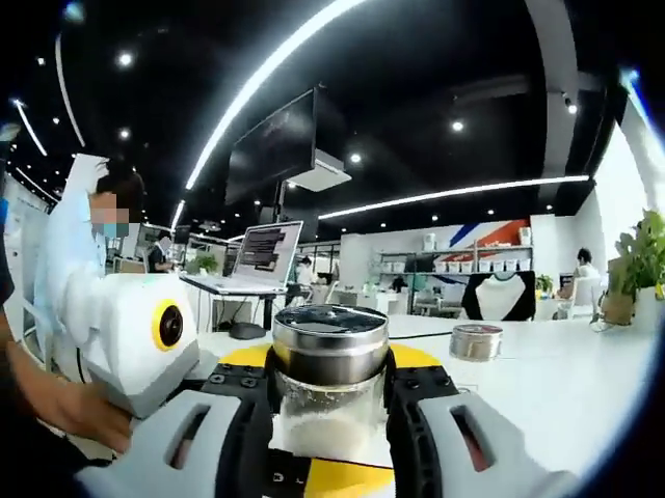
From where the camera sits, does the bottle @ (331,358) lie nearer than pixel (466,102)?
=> Yes.
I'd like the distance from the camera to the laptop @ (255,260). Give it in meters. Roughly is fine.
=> The laptop @ (255,260) sits about 0.8 m away.
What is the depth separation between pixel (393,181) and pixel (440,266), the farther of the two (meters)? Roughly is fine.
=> Depth difference is 0.8 m.
